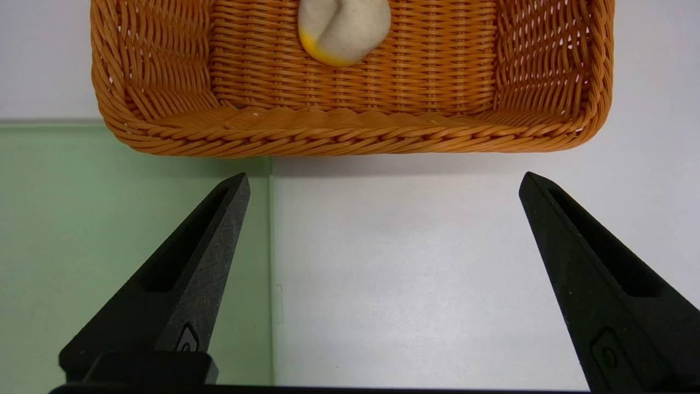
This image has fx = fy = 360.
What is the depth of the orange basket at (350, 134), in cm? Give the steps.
Real span ≈ 29.3 cm
Opposite edges: (92, 78), (613, 78)
Span in pixels = 613 − 92 = 521 px
Depth = focal length × real span ÷ span in pixels = 360 × 29.3 ÷ 521 = 20.2 cm
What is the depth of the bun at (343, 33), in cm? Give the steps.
Real span ≈ 6.4 cm
Opposite edges: (298, 33), (388, 33)
Span in pixels = 388 − 298 = 90 px
Depth = focal length × real span ÷ span in pixels = 360 × 6.4 ÷ 90 = 25.6 cm
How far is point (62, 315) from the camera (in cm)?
27.0
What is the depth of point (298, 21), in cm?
25.5
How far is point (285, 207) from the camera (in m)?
0.285
